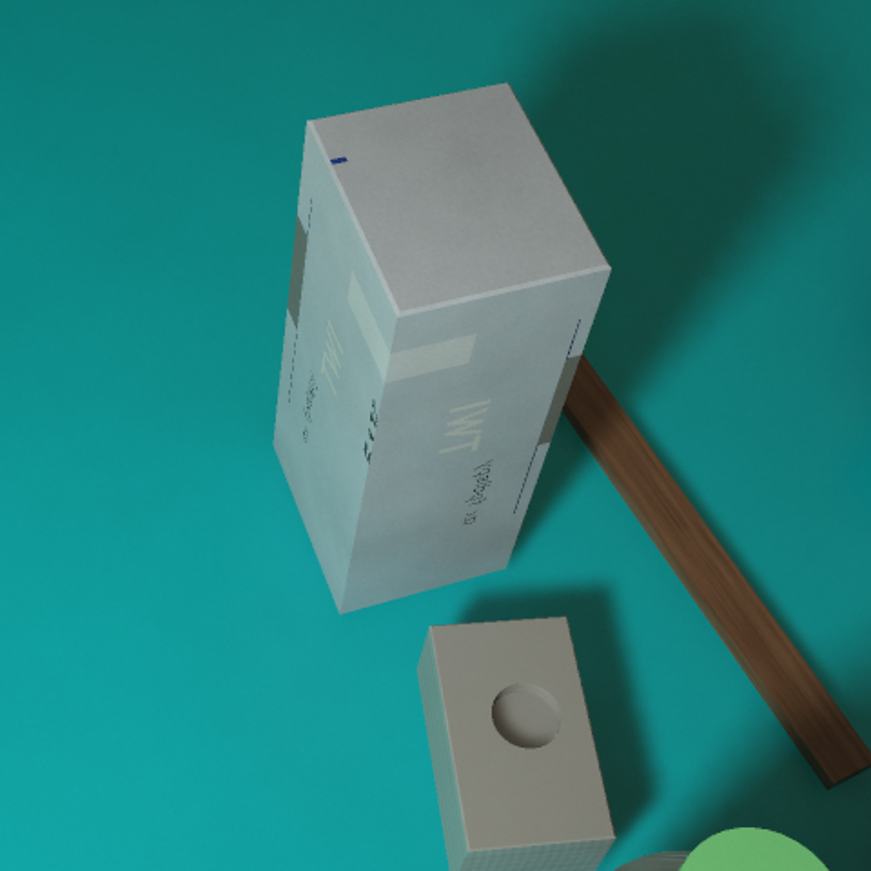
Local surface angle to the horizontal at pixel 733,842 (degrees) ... 0
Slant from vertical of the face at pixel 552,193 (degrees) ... 90
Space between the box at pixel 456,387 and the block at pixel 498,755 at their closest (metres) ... 0.021
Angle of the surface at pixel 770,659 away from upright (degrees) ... 90
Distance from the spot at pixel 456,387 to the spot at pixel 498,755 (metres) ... 0.096
